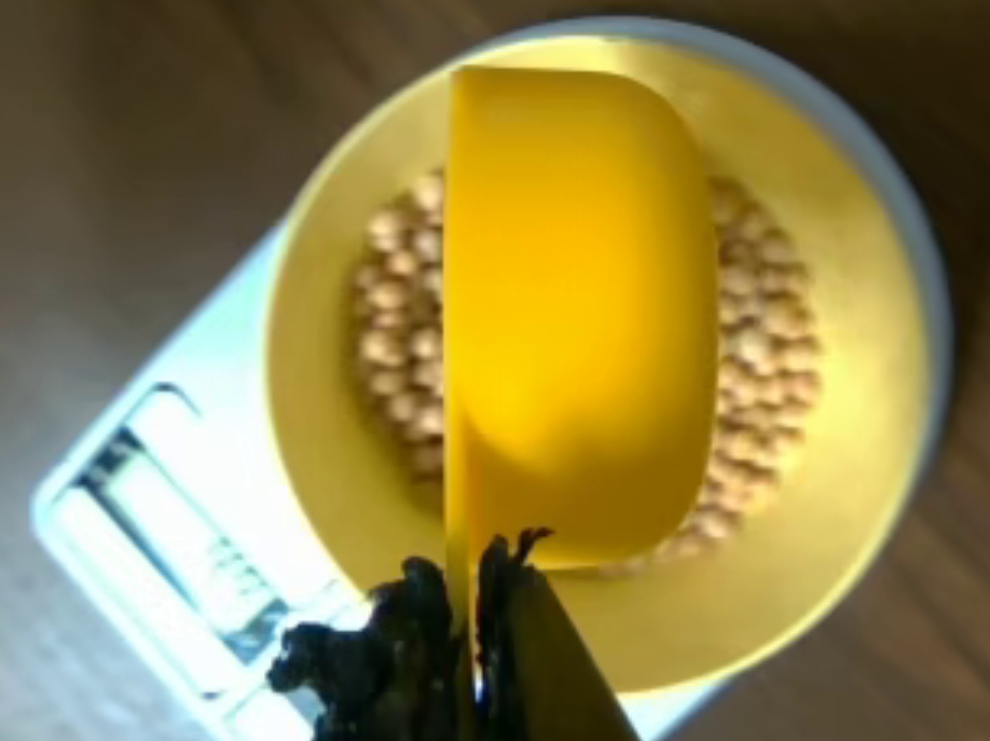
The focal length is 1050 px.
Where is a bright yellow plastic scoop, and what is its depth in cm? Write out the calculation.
Pixel: (583, 237)
Edge pixels: (580, 72), (580, 564)
Apparent size = 564 - 72 = 492 px
Real size ≈ 5.7 cm
Distance from the camera = focal length * real size / apparent size = 1050 * 5.7 / 492 = 12.2 cm
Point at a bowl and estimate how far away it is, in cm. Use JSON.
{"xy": [684, 619], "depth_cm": 20.1}
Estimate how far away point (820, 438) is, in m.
0.209
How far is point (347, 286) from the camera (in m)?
0.218
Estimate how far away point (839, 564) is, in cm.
18.0
